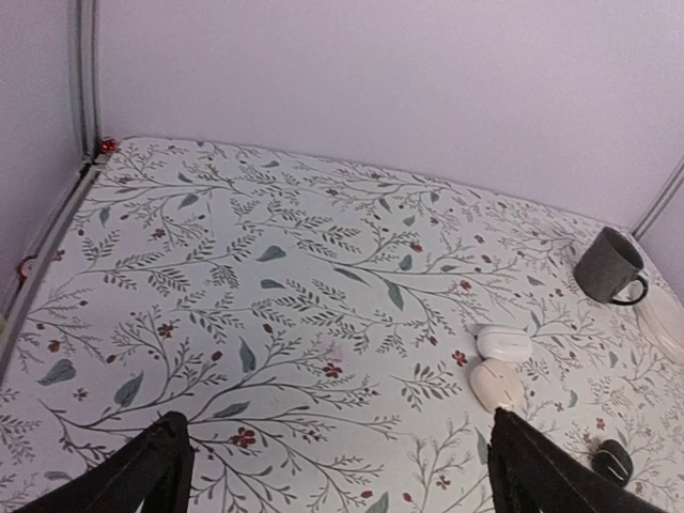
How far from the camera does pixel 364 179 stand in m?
0.511

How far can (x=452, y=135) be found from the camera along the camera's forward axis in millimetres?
529

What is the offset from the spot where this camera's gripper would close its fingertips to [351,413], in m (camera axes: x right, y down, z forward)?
(0.009, 0.072, 0.168)

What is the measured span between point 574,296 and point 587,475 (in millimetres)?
492

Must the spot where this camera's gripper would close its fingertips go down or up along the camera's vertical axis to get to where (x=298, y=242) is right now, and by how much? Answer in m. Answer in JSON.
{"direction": "up", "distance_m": 0.062}

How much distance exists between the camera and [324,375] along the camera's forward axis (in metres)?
0.280

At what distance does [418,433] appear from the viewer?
261 mm

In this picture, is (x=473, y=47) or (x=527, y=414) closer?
(x=527, y=414)

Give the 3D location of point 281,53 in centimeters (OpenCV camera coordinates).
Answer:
(-7.2, -25.0, 41.1)

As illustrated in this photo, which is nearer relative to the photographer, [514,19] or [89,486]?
[89,486]

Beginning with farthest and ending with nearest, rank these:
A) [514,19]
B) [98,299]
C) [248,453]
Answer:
[514,19] → [98,299] → [248,453]

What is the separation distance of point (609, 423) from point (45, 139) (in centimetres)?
73.5

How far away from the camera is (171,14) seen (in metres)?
0.347

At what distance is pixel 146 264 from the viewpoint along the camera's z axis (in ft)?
1.004

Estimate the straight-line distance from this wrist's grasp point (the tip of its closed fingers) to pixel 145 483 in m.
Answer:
0.054

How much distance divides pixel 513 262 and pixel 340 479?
1.225 ft

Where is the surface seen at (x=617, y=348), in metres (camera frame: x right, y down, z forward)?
(0.392, 0.136, 0.399)

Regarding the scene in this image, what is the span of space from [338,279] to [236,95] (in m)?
0.282

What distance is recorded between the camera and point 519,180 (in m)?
0.606

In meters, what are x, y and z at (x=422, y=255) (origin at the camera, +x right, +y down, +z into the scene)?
(0.098, 0.004, 0.421)

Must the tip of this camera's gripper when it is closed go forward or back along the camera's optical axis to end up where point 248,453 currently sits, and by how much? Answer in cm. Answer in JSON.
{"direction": "forward", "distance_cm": 12.4}

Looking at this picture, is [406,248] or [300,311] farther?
[406,248]

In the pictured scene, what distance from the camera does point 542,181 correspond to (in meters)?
0.615

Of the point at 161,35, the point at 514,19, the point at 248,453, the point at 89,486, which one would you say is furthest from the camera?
the point at 514,19

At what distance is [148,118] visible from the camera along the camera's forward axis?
435mm

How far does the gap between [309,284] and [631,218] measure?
0.888 metres

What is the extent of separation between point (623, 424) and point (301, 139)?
1.863 ft
